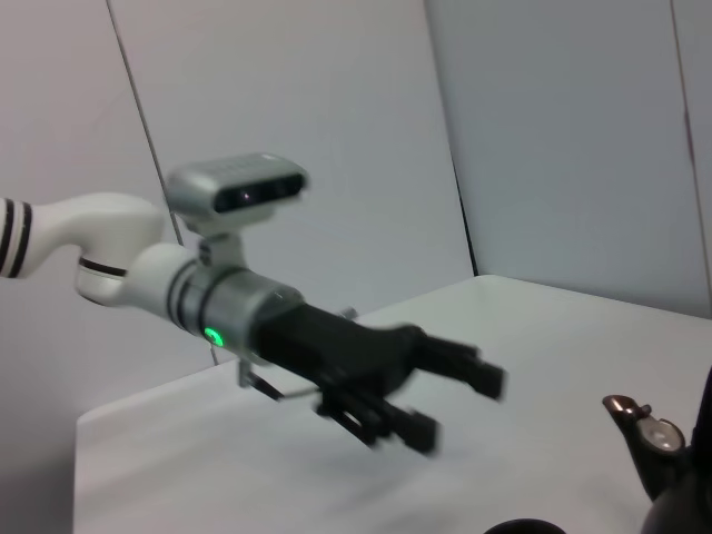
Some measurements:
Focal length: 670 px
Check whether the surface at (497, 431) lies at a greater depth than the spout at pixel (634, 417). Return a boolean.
true

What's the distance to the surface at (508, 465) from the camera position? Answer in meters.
Looks like 0.500 m.

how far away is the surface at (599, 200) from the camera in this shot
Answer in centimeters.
It's 78.1 cm away.

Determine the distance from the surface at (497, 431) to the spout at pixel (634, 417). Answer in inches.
I get 8.8 in.

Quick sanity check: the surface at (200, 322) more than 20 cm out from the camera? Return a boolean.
true

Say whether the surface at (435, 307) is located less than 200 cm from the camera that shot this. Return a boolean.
true

